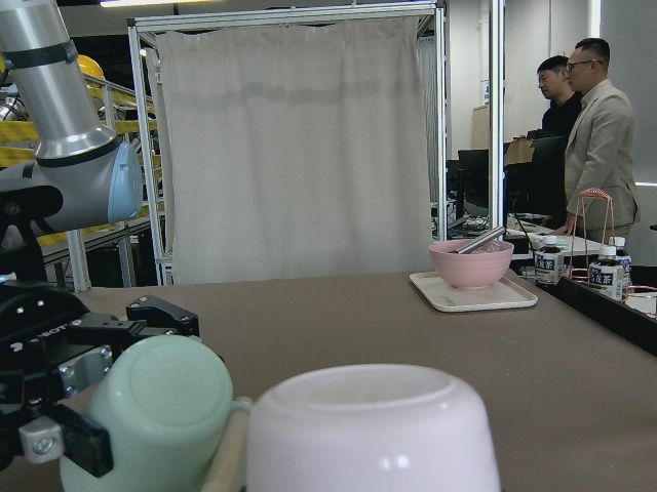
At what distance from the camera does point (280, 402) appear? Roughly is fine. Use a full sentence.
In this image, the depth of point (280, 402) is roughly 100 millimetres.

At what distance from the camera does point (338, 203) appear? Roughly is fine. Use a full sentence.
In this image, the depth of point (338, 203) is roughly 1896 millimetres.

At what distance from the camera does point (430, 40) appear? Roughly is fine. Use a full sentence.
In this image, the depth of point (430, 40) is roughly 1882 millimetres.

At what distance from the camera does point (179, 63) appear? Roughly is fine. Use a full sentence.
In this image, the depth of point (179, 63) is roughly 1833 millimetres.

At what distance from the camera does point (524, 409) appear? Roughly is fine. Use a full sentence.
In this image, the depth of point (524, 409) is roughly 592 millimetres.

